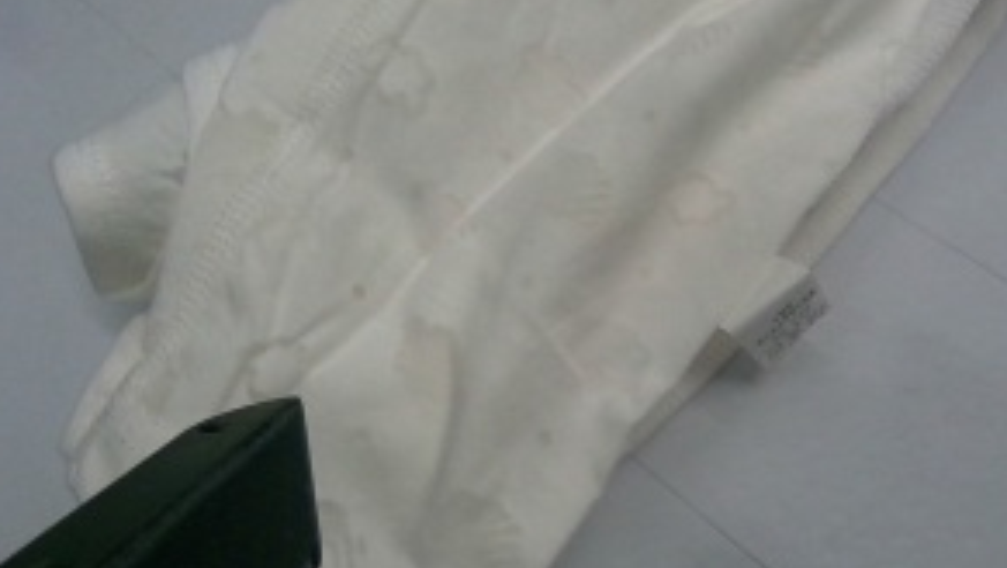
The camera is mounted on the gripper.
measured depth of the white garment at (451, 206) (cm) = 15.7
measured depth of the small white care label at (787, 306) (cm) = 15.6
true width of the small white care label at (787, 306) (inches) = 0.8
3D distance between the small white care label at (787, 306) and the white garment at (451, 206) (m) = 0.073
